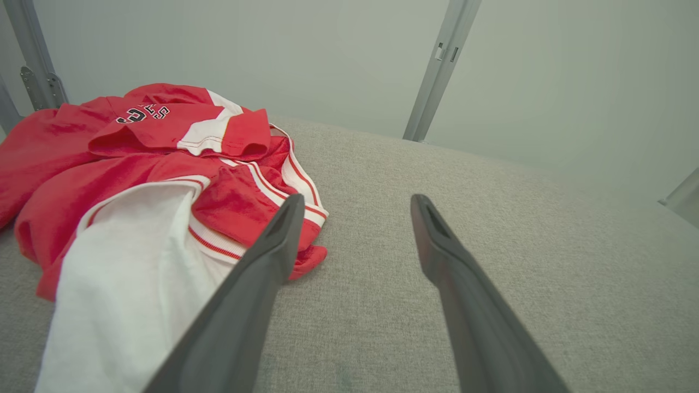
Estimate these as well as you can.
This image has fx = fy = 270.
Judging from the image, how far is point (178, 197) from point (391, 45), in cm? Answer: 63.8 centimetres.
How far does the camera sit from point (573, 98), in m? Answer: 0.719 metres.
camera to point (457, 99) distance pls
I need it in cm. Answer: 72.8 centimetres.
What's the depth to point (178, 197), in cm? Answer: 14.2 centimetres.
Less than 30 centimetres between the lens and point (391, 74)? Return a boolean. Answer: False
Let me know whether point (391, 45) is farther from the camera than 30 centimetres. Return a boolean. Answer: True
